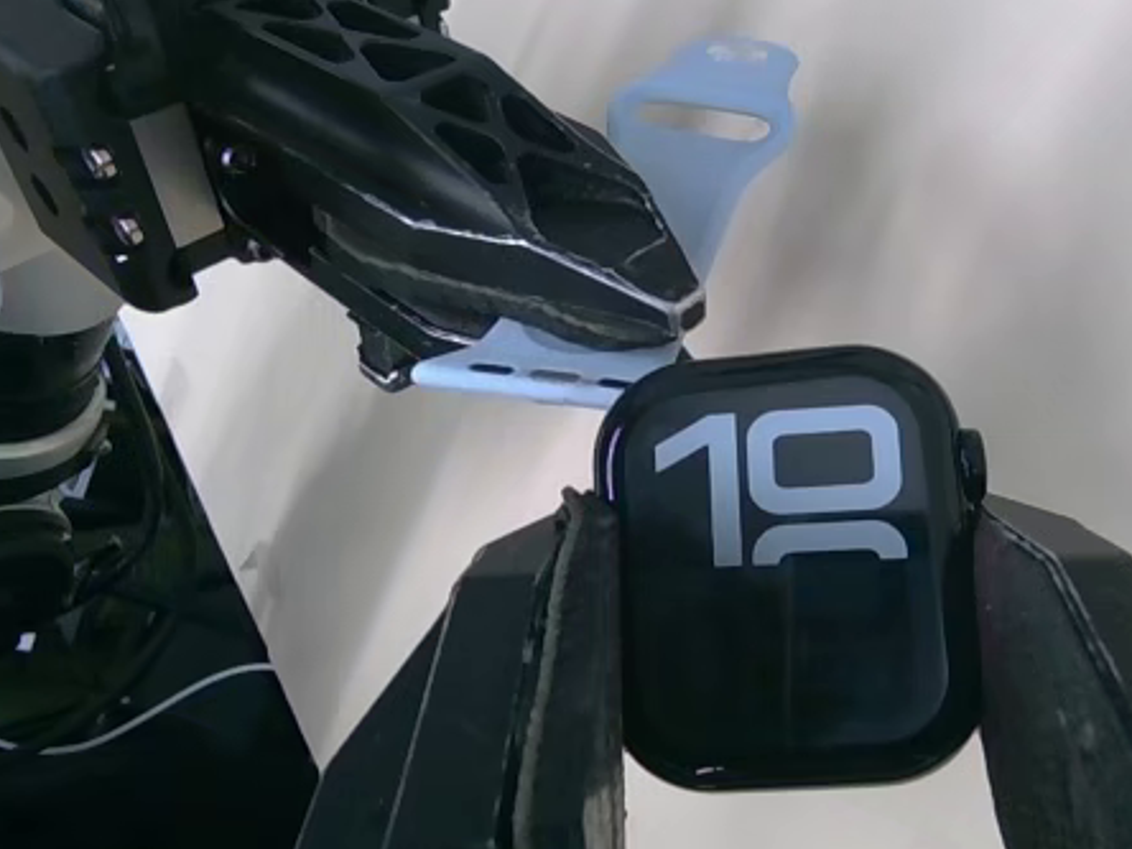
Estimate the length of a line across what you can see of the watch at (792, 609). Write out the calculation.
True span ≈ 4.0 cm
Endpoints: (779, 355), (802, 785)
Span in the image = √((802 − 779)² + (785 − 355)²) = 431 px
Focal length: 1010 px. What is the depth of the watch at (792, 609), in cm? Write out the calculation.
Distance from the camera = focal length × true span ÷ span in the image = 1010 × 4.0 ÷ 431 = 9.4 cm
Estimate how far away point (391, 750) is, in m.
0.063
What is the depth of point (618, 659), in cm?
8.5
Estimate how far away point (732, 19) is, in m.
0.228
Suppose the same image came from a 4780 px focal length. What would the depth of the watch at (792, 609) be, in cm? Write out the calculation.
Distance from the camera = focal length × true span ÷ span in the image = 4780 × 4.0 ÷ 431 = 44.4 cm
